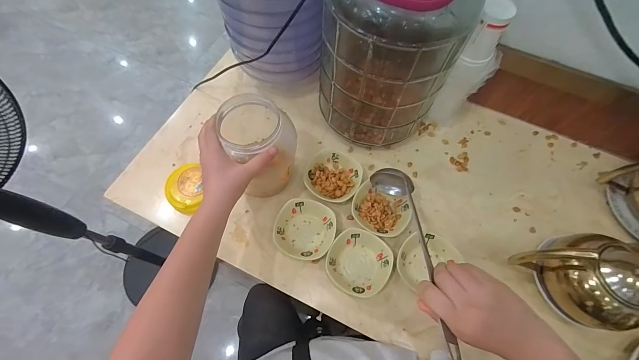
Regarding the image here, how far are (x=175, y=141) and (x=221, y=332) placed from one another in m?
0.862

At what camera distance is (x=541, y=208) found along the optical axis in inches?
22.05

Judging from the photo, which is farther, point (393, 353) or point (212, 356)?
point (212, 356)

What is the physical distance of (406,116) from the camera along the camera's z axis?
22.20 inches

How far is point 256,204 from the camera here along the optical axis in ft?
1.775

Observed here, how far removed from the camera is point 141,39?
1643mm

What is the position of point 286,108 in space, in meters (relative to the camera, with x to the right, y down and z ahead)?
(-0.073, -0.156, 0.642)

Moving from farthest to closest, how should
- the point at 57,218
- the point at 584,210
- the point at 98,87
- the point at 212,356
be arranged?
the point at 98,87 → the point at 212,356 → the point at 57,218 → the point at 584,210

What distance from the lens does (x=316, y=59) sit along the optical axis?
0.560 metres

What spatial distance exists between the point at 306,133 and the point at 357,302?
1.116ft

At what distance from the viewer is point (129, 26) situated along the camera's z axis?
167.0 centimetres

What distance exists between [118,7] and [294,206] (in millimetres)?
1954

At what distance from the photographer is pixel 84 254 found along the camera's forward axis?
1.231m

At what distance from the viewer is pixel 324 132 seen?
0.612 metres

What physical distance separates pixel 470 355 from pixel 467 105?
1.552 feet

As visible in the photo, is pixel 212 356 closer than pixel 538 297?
No

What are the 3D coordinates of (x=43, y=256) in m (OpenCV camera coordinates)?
(-1.140, 0.315, 1.225)

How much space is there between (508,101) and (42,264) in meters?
1.727

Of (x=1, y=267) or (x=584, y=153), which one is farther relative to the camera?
(x=1, y=267)

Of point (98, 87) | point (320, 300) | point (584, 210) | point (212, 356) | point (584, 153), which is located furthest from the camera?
point (98, 87)

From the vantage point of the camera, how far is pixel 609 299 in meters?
0.414

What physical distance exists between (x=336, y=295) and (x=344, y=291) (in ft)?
0.067

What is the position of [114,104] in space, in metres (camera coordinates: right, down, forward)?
(-1.048, -0.387, 1.510)
